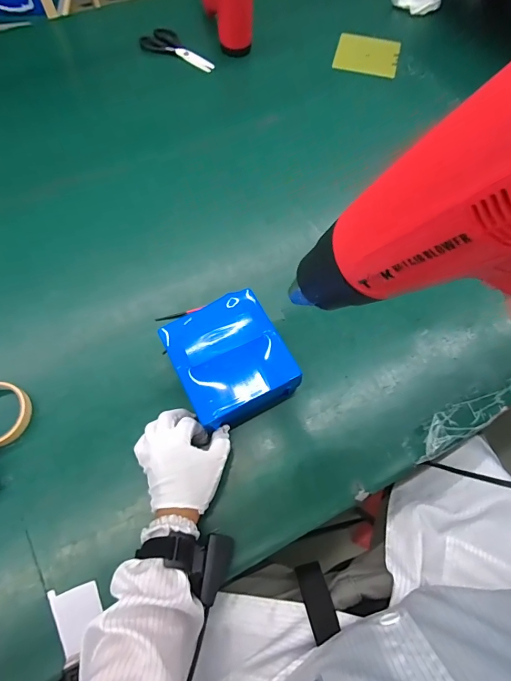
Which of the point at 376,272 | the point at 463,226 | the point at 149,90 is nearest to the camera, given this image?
the point at 463,226

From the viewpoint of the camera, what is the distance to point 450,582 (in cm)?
42.3

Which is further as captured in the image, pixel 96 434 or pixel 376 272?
pixel 96 434

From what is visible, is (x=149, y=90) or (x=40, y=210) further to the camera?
(x=149, y=90)

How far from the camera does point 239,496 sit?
0.475 meters

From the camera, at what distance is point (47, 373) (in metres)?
0.539

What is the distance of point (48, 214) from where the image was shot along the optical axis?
64.9 centimetres

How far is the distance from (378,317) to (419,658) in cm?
41.9

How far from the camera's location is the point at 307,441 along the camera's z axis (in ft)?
1.644

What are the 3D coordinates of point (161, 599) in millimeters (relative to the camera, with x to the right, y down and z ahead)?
(-87, 239, 343)

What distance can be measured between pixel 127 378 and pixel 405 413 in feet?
1.302

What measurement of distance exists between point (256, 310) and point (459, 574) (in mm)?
394

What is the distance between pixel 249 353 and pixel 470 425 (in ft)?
1.048

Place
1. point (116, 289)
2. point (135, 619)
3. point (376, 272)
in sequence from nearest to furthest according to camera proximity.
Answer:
point (376, 272) < point (135, 619) < point (116, 289)

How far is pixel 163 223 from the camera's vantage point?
75.1cm

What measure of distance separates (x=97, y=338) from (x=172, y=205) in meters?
0.341

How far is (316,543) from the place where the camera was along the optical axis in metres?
1.084

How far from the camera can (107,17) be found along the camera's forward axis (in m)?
0.867

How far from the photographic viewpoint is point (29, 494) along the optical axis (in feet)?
1.535

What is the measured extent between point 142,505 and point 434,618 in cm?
33.3

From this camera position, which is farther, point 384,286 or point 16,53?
point 16,53

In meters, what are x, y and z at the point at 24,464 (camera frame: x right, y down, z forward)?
(-0.299, 0.160, 0.481)

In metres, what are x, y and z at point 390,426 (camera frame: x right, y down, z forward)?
(0.187, 0.118, 0.512)
